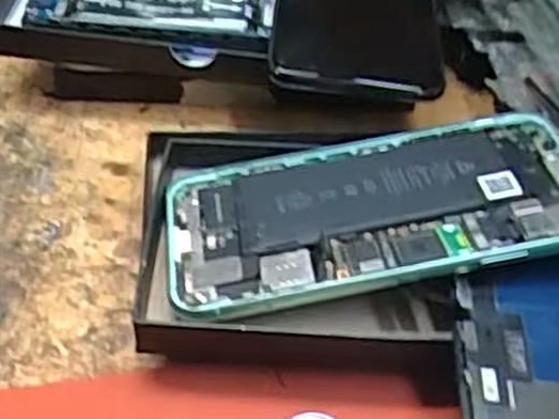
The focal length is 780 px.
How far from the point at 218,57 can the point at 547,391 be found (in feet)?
0.655

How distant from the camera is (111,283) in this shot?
287 millimetres

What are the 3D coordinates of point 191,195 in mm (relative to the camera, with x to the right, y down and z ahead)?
(-33, -5, 291)

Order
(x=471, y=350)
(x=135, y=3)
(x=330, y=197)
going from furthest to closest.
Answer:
(x=135, y=3) > (x=330, y=197) > (x=471, y=350)

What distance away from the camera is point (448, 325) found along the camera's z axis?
238mm

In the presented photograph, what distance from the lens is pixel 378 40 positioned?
0.549 meters

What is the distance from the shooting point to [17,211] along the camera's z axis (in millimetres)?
312

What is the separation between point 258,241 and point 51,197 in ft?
0.331

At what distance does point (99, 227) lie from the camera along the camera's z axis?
30.7cm

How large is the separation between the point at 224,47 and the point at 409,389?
173mm

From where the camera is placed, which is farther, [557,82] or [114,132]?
[114,132]

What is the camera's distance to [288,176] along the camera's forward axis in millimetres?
295

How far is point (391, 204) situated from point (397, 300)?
0.127 ft

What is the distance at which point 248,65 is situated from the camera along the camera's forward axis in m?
0.346

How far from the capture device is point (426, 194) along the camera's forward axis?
10.51 inches

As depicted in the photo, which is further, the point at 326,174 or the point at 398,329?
the point at 326,174

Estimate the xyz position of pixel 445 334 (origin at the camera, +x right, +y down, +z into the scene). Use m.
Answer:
(0.051, 0.038, 0.237)

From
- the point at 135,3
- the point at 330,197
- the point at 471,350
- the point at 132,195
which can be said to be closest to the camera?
the point at 471,350

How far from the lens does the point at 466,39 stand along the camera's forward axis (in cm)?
37.9

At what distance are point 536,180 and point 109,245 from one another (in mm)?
161

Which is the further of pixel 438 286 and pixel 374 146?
pixel 374 146

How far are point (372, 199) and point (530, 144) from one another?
6.5cm

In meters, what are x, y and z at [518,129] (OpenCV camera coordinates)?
(0.091, -0.030, 0.292)
